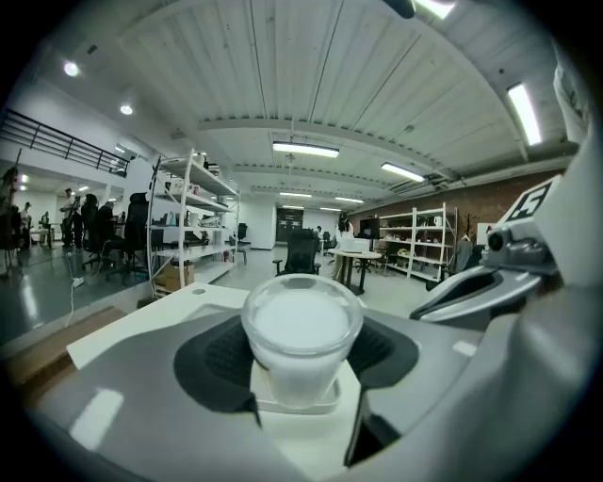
Out of point (376, 153) and point (371, 133), which is closer in?
Point (371, 133), I think.

Find the real distance, not the image one, between point (388, 267) and point (194, 201).
Estimated: 4.96 meters.

Estimate depth: point (388, 267).
Close to 3.97 meters.

point (427, 179) or point (194, 201) nearer to camera
That's point (194, 201).

Could you tell me how far apart point (184, 293) and point (213, 293) really are?
~0.11 meters

What distance is point (213, 293) from the camera at?
The depth is 0.47 meters.

Could you estimate how far point (184, 293) is from the camera?
About 0.42 meters.

